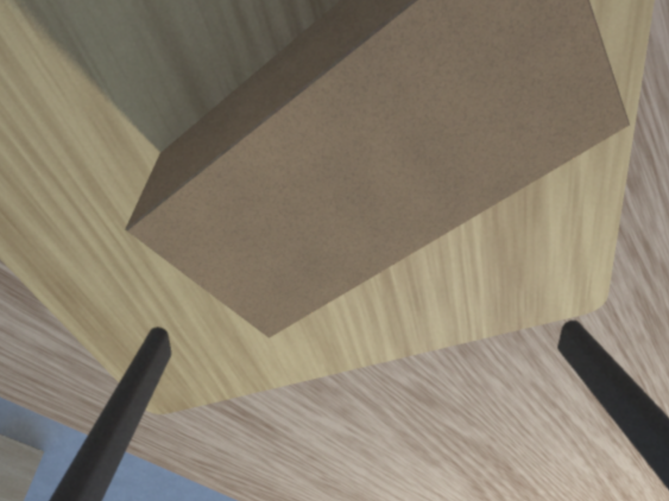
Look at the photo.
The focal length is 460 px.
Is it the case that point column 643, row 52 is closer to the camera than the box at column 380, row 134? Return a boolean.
false
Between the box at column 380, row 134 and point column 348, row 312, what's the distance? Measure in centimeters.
16.3cm
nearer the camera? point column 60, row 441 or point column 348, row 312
point column 348, row 312
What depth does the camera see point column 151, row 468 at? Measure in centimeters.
188.5cm
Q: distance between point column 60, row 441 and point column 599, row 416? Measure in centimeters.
190.7cm
